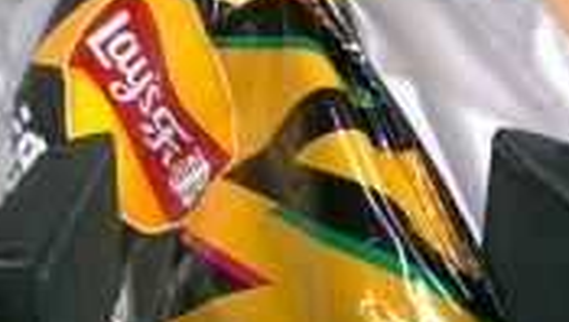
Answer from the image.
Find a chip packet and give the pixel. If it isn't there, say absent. x=255, y=183
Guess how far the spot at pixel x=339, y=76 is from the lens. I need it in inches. 5
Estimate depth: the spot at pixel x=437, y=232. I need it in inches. 4
